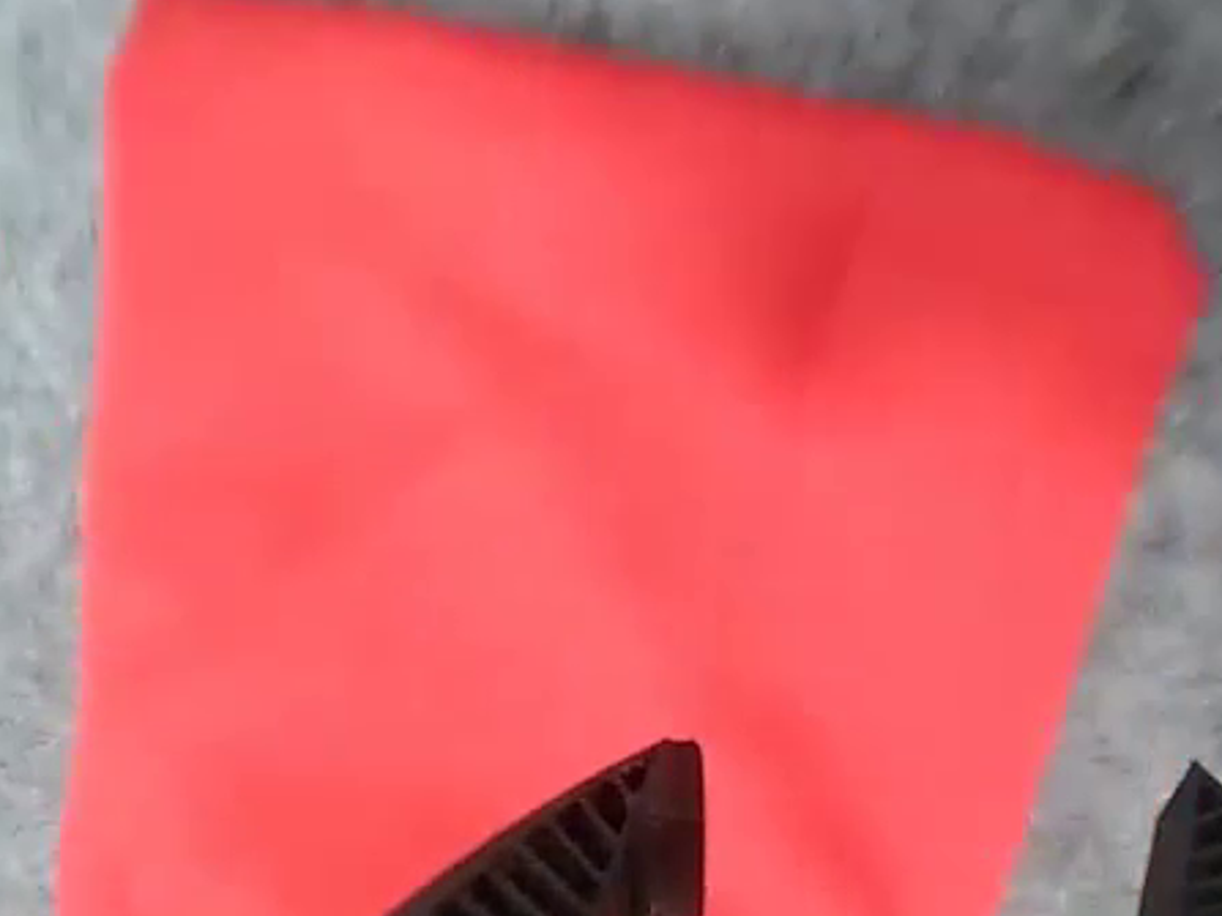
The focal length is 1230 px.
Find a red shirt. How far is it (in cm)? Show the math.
Position in the image: (569, 471)
Edges: (86, 542), (1050, 737)
Span in pixels = sqrt((1050 - 86)**2 + (737 - 542)**2) = 984 px
Actual span ~ 16.3 cm
Distance from the camera = focal length * actual span / span in pixels = 1230 * 16.3 / 984 = 20.4 cm
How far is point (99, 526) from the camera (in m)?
0.21
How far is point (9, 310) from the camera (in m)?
0.20
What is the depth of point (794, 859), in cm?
20.3
